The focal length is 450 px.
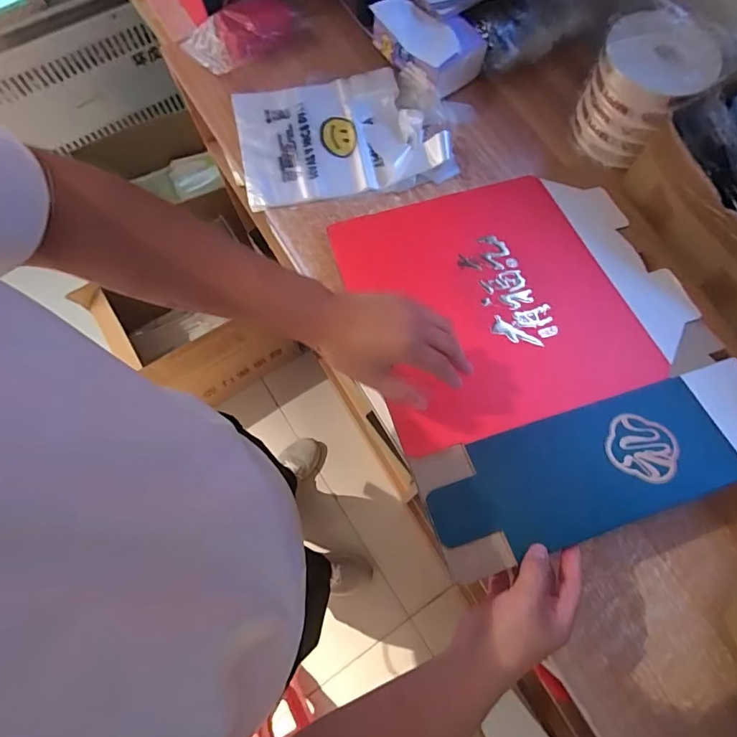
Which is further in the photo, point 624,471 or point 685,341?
point 685,341

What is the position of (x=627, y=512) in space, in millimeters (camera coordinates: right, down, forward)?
(236, 131, 383)

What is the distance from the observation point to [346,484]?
129.2cm

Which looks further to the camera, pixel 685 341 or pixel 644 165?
pixel 644 165

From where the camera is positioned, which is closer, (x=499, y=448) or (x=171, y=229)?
(x=171, y=229)

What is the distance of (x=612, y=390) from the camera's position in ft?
1.46

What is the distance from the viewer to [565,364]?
466 mm

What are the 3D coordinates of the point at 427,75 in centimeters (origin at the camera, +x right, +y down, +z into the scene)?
(8.3, -40.0, 62.1)

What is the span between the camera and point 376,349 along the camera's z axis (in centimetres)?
36.2

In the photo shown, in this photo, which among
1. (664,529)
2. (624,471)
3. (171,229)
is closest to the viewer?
(171,229)

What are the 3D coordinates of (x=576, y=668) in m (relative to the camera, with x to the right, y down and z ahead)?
(0.213, 0.307, 0.428)

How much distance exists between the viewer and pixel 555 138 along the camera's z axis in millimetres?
643

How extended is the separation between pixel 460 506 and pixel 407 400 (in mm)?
110

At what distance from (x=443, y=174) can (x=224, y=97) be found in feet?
1.10

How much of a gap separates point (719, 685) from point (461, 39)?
0.83 m

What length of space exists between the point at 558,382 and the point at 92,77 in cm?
150.8

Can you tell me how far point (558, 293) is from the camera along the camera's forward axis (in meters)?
0.52

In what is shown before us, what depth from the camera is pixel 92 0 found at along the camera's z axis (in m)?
1.18

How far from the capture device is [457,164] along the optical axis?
2.048ft

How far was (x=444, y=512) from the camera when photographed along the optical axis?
1.293 ft

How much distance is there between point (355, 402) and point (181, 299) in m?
0.62

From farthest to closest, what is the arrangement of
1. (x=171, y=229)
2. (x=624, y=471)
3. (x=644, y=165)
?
(x=644, y=165) > (x=624, y=471) > (x=171, y=229)

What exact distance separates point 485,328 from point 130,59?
4.499 feet
